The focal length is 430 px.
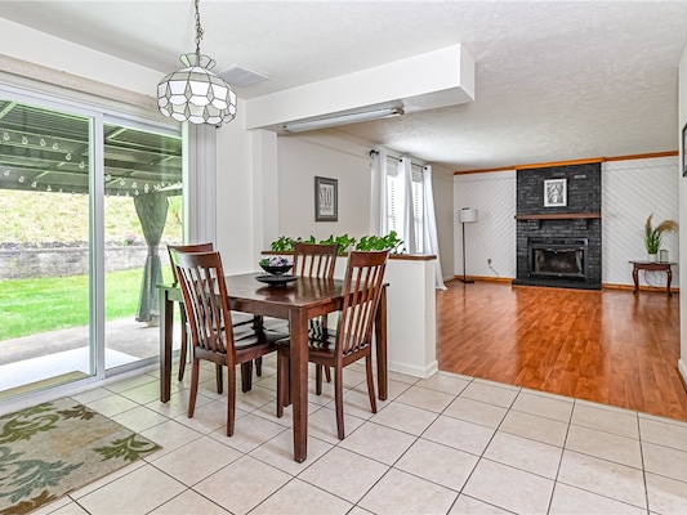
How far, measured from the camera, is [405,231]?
6942mm

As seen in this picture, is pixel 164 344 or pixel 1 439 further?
pixel 164 344

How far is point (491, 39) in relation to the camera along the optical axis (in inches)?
115

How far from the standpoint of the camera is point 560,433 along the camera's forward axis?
2.39 metres

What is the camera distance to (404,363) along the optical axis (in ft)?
11.1

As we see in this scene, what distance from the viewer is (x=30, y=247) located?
2.78 metres

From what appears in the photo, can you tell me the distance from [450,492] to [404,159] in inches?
228

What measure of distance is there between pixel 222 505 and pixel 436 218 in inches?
293

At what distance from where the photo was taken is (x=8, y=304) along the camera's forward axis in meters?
2.69

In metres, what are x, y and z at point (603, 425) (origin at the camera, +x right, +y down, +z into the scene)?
(1.47, 0.95, 2.48)

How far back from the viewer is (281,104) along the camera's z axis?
3.95 m

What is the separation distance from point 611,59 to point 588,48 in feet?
1.22

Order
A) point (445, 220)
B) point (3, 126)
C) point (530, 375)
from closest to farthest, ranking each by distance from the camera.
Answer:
point (3, 126) → point (530, 375) → point (445, 220)

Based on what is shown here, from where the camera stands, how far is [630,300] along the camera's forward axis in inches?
263

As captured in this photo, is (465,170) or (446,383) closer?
(446,383)

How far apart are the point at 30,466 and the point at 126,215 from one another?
186 cm

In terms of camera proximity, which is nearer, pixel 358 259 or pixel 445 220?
pixel 358 259

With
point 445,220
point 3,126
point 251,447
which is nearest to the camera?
point 251,447

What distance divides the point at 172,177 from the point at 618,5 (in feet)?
10.9

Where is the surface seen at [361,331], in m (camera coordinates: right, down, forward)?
(0.10, 0.44, 2.55)

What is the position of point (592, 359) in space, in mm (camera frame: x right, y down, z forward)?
(2097, 865, 3690)

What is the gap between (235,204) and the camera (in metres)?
4.02

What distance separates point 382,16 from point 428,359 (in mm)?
2415
